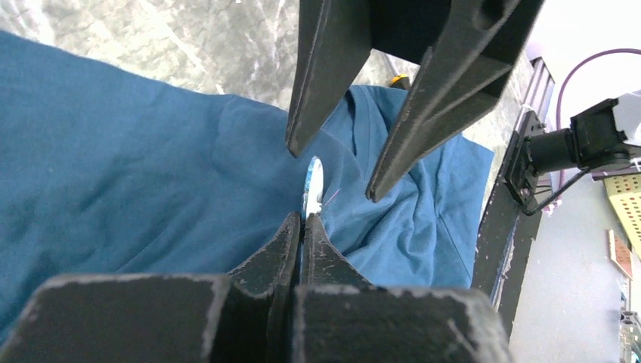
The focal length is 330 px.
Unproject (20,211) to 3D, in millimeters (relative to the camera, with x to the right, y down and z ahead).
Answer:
(-150, 14, 161)

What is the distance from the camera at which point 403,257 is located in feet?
1.040

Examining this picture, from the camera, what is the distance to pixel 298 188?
0.256 meters

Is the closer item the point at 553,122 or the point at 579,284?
the point at 579,284

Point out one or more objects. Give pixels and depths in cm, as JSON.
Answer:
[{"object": "brooch", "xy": [313, 180], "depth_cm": 15.1}]

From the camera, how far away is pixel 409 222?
0.306m

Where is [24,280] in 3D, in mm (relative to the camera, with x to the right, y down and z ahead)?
(-143, 47, 156)

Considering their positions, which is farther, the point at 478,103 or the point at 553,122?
the point at 553,122

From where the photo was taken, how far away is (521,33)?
0.123 meters

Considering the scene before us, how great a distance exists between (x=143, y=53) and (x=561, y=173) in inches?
27.78

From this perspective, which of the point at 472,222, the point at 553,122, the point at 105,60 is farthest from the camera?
the point at 553,122

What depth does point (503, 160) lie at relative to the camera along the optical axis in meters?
0.495

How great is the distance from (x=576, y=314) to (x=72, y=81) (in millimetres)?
739

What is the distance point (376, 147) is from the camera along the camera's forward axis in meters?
0.320

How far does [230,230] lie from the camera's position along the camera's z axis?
0.223 m

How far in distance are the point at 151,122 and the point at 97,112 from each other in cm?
2.9

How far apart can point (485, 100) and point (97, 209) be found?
210mm

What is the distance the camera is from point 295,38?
29.5 cm
